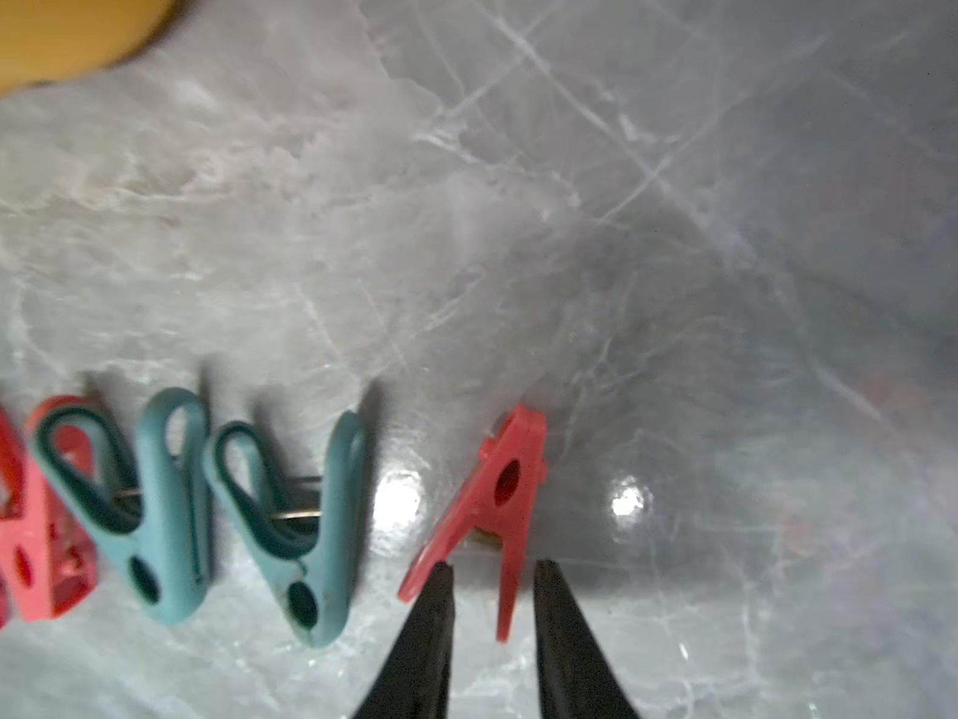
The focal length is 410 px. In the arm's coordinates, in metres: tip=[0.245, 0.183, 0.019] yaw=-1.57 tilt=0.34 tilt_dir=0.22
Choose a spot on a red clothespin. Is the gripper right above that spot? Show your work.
Red clothespin: pixel (503, 495)
Spot straight below the gripper: (485, 552)
Gap right in the picture ~ 0.005 m
Gap up in the picture ~ 0.019 m
Picture right, in the arm's axes = (cos(yaw), sin(yaw)) = (cos(-1.57), sin(-1.57)) = (0.001, -1.000)
Picture up, in the arm's axes = (-sin(yaw), cos(yaw)) = (1.000, 0.001)
Move = gap right * picture right + gap up * picture up = 0.005 * (0.001, -1.000) + 0.019 * (1.000, 0.001) = (0.019, -0.005) m
Goal = tip + move = (0.245, 0.183) + (0.019, -0.005) = (0.264, 0.178) m
Distance to move = sqrt(0.019**2 + (-0.005)**2) = 0.01965 m
Lined up (within 0.02 m)? 0.01965 < 0.02, so yes
